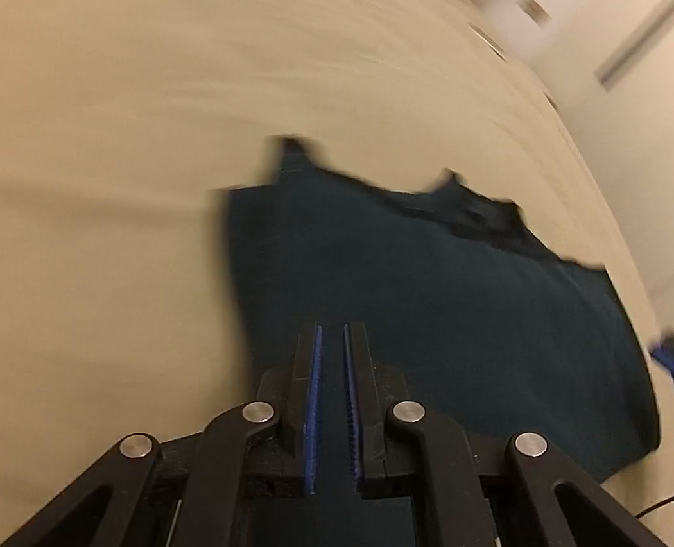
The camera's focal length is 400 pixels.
Prompt: So how much further back is the dark teal garment at (440, 305) than the spot at (241, 262), then? Answer in millimetres. A rough figure will do. Leave out the unit.
Response: 47

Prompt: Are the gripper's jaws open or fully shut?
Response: The jaws are slightly open, with a narrow gap between them.

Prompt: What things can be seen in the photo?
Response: Dark teal cloth, cream fabric surface, black gripper

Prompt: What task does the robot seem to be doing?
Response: Handling or folding a garment

Prompt: I need to know which is nearer the camera, the spot at (214, 212) or the spot at (518, 174).
Response: spot at (214, 212)

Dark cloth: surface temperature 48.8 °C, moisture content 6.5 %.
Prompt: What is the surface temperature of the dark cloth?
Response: 48.8 °C

